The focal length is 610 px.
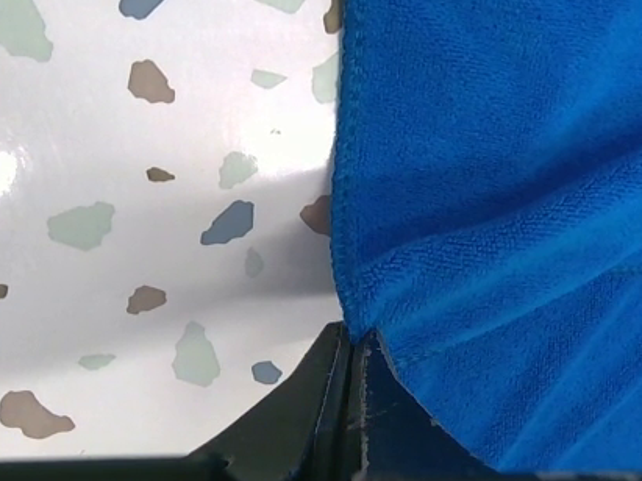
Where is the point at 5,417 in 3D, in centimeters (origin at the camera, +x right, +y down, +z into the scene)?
(-8.1, 4.6, 16.6)

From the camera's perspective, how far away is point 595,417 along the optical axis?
0.222m

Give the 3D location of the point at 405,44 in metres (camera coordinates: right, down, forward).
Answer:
(0.021, -0.049, 0.152)

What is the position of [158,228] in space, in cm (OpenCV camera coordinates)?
(-4.0, -0.3, 15.7)

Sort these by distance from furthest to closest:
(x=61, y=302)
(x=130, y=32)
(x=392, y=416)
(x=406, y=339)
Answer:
(x=406, y=339)
(x=61, y=302)
(x=130, y=32)
(x=392, y=416)

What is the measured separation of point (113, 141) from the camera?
0.145 meters

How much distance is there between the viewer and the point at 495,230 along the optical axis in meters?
0.170

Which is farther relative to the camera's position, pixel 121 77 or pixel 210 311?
pixel 210 311

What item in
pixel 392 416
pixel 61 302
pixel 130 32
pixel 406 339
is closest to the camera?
pixel 392 416

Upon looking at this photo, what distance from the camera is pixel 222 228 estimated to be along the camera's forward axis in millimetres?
161

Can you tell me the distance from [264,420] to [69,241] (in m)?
0.085

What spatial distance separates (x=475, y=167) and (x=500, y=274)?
0.032 metres

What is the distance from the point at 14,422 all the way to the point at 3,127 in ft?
0.257

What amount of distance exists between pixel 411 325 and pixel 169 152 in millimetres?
81

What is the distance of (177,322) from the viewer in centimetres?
16.9

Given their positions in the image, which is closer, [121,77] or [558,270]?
[121,77]

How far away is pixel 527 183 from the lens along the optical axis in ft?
0.573

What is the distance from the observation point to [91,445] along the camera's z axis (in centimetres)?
17.7

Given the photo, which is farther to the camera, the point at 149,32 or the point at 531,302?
the point at 531,302

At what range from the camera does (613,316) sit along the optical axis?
0.205 metres

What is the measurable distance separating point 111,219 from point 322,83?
0.201 ft

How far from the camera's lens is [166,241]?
15.9cm

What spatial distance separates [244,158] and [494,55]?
2.79 inches
